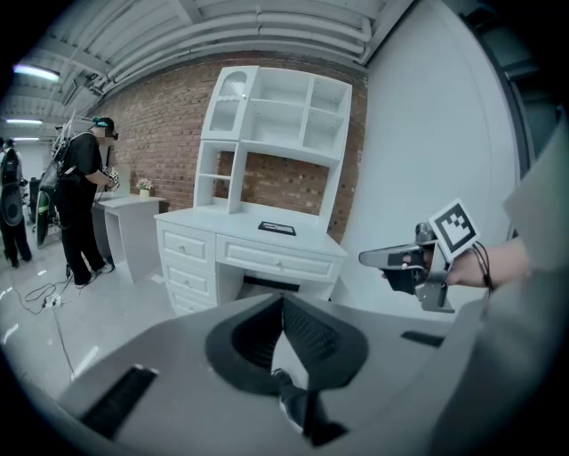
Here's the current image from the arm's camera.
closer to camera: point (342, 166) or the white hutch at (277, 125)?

The white hutch at (277, 125)

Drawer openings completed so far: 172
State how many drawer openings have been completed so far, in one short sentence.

So far, 172 drawer openings have been completed.

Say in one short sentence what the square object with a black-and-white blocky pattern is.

It is a fiducial marker tag.

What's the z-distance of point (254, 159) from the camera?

111 cm

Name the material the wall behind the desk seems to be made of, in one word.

Brick

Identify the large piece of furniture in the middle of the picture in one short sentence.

It is a white desk with drawers and a hutch on top.

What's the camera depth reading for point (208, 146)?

85 cm

